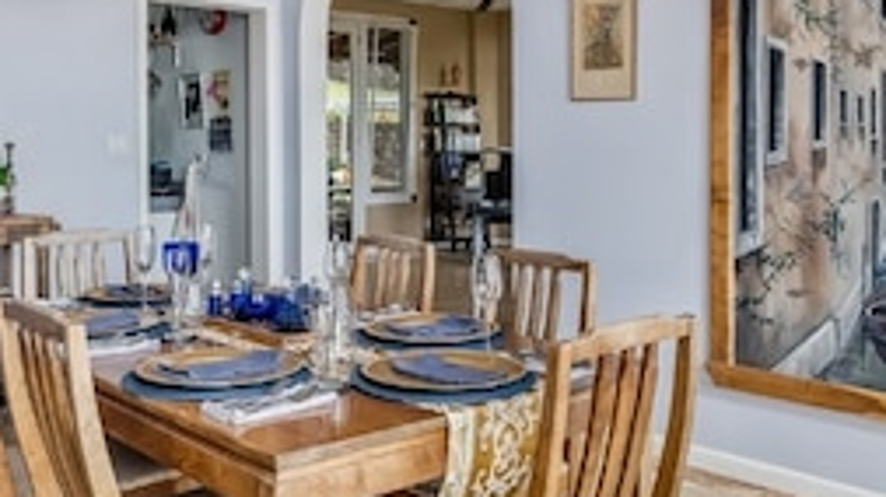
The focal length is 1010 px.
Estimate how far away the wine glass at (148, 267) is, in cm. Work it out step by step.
Edge pixels: (141, 222), (154, 303)
True size ~ 23.0 cm
Size in pixels = sqrt((154 - 141)**2 + (303 - 222)**2) = 82 px
Depth = focal length * true size / size in pixels = 1010 * 23.0 / 82 = 283.3 cm
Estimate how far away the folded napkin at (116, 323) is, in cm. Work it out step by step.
Edge pixels: (86, 331), (159, 324)
True size ~ 18.2 cm
Size in pixels = sqrt((159 - 86)**2 + (331 - 324)**2) = 73 px
Depth = focal length * true size / size in pixels = 1010 * 18.2 / 73 = 251.8 cm
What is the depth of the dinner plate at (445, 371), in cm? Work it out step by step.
Edge pixels: (358, 371), (531, 371)
True size ~ 34.6 cm
Size in pixels = 531 - 358 = 173 px
Depth = focal length * true size / size in pixels = 1010 * 34.6 / 173 = 202.0 cm
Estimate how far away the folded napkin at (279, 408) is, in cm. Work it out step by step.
Edge pixels: (208, 417), (341, 395)
True size ~ 24.3 cm
Size in pixels = sqrt((341 - 208)**2 + (417 - 395)**2) = 135 px
Depth = focal length * true size / size in pixels = 1010 * 24.3 / 135 = 181.8 cm
